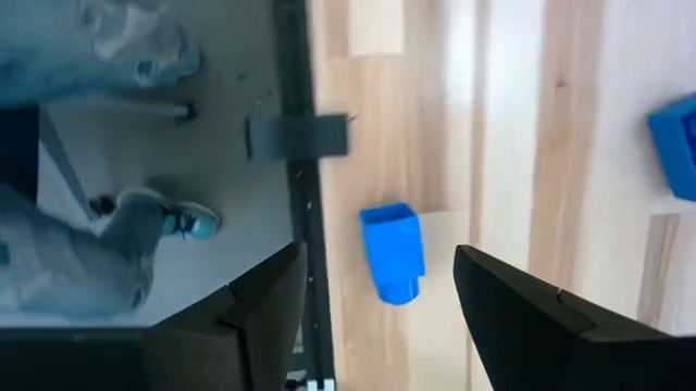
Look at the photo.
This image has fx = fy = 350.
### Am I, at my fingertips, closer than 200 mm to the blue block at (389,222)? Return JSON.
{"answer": true}

